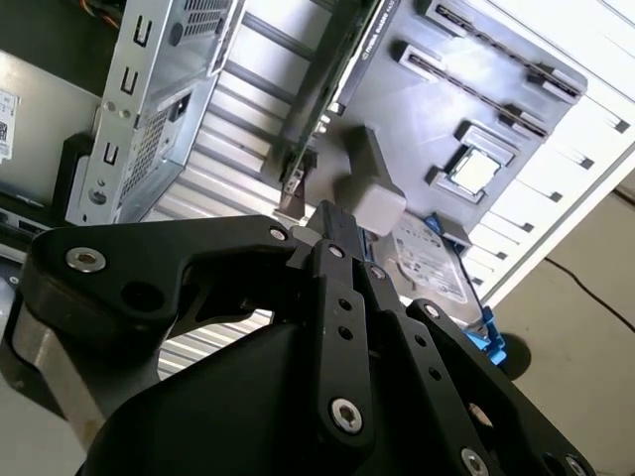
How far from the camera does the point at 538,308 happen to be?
150.8 centimetres

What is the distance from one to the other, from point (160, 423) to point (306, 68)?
0.321m

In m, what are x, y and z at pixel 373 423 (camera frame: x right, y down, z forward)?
(0.009, 0.030, 0.062)

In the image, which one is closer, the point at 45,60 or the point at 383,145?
the point at 45,60

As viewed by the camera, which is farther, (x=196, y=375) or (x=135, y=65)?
(x=135, y=65)

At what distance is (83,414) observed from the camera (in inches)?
2.44

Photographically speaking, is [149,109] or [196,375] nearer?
[196,375]

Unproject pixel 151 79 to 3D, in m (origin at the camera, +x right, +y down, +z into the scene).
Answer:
(-0.073, -0.070, 0.173)

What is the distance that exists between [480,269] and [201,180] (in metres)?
0.311

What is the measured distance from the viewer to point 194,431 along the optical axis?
0.056 meters

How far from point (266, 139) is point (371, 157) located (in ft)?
0.394

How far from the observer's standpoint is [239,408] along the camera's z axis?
63 mm

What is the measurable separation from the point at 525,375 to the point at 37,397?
6.490 feet

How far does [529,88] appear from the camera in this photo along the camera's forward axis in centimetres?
32.6

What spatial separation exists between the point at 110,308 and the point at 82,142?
16.5 centimetres

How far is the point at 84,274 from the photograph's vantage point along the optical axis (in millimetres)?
67

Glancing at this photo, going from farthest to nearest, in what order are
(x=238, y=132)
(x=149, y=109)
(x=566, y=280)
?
1. (x=566, y=280)
2. (x=238, y=132)
3. (x=149, y=109)

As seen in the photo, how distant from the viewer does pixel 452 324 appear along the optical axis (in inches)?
4.54

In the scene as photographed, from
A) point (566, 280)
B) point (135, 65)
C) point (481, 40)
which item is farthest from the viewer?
point (566, 280)

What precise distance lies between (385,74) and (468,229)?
17.7 cm

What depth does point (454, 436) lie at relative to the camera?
6.7 cm

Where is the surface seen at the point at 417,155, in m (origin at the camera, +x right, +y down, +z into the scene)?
(0.092, -0.075, 0.357)

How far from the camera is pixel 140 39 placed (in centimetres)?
16.2
